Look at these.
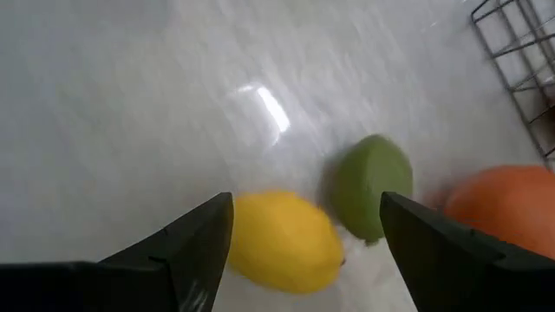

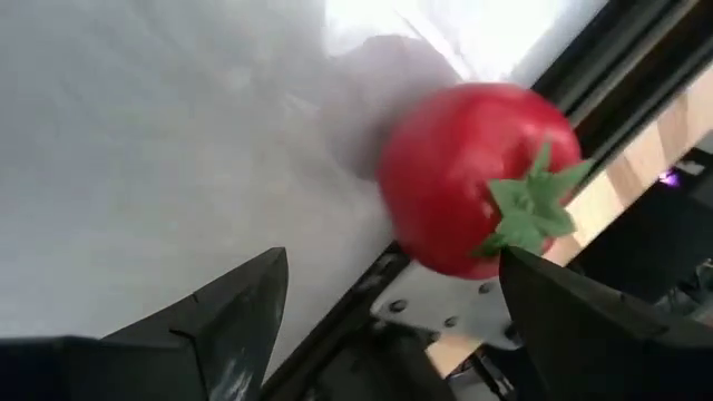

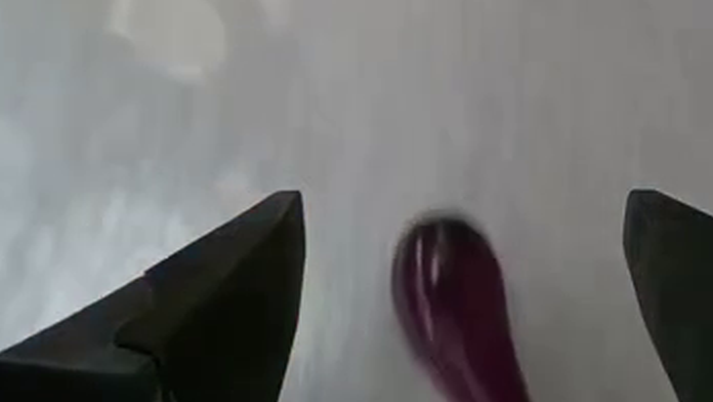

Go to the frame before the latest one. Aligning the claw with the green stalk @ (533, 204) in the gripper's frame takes 45 millimeters to the right and 14 millimeters up.
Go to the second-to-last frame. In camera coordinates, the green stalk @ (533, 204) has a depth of 116 millimeters.
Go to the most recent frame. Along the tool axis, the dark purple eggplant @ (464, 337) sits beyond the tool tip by 23 millimeters.
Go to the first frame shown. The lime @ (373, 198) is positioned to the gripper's right.
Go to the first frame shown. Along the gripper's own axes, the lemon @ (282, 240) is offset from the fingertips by 10 millimeters to the left, 32 millimeters down and 21 millimeters forward.
